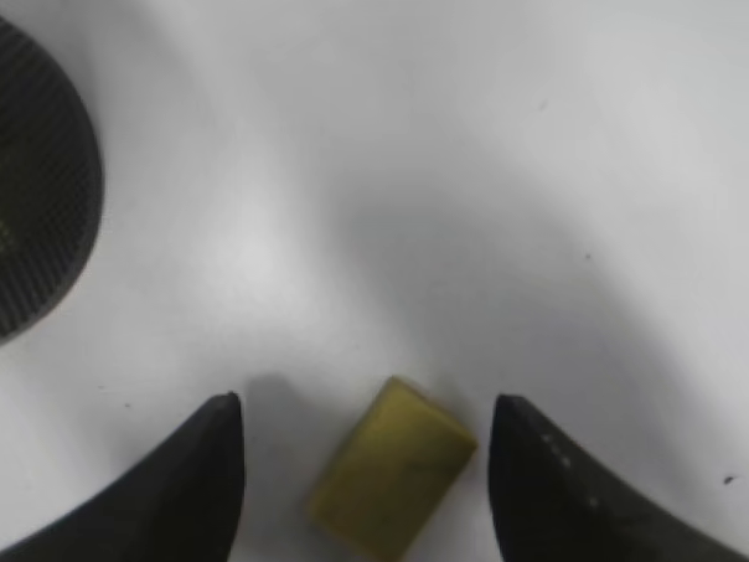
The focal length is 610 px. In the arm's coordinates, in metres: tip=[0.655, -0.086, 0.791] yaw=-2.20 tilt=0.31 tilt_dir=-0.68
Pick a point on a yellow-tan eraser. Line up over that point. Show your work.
Yellow-tan eraser: pixel (392, 472)
Where the gripper would land: (364, 437)
Error right in the image ~ 0.006 m
Error up in the image ~ -0.008 m
Image right, in the arm's axes = (cos(yaw), sin(yaw)) = (cos(-2.20), sin(-2.20)) = (-0.589, -0.808)
Image up, in the arm's axes = (-sin(yaw), cos(yaw)) = (0.808, -0.589)
Move = error right * image right + error up * image up = 0.006 * (-0.589, -0.808) + (-0.008) * (0.808, -0.589) = (-0.010, 0.000) m
Goal = tip + move = (0.655, -0.086) + (-0.010, 0.000) = (0.645, -0.086) m
Length of the move = sqrt((-0.010)**2 + 0.000**2) = 0.010 m
Lined up before the move (within 0.02 m)? 0.010 < 0.02, so yes
